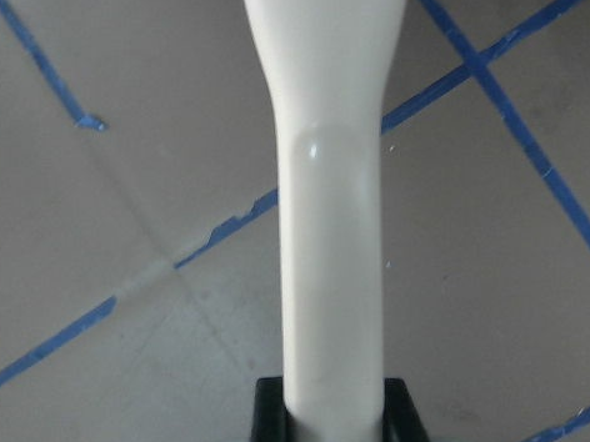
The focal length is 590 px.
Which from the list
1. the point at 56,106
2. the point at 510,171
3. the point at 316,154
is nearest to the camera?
the point at 316,154

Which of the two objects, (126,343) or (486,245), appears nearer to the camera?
(486,245)

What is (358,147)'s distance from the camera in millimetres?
133

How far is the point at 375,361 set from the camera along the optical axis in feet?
0.453

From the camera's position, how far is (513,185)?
371 mm

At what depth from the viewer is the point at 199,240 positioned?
40.8 cm

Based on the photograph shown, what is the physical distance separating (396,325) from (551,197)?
0.425 ft

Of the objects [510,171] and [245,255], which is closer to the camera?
[510,171]

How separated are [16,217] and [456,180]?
311 mm

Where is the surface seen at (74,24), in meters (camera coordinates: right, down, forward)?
(-0.148, -0.132, 0.389)

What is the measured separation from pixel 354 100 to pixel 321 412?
72 millimetres

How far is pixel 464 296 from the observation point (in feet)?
1.276

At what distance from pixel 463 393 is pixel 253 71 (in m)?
0.259

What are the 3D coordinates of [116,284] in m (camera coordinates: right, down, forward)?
(-0.129, 0.046, 0.424)

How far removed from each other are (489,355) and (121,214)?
0.270m

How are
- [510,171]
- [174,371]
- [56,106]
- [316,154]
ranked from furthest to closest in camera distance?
[174,371] → [56,106] → [510,171] → [316,154]

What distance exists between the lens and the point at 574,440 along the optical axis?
397mm

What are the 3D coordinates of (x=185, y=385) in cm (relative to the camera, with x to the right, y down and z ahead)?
(-8.0, 12.0, 42.9)

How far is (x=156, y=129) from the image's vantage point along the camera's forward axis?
39.7cm

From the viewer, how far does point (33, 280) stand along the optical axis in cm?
43.4

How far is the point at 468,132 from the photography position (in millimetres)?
368

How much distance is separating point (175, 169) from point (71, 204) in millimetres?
83

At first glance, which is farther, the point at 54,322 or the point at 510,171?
the point at 54,322
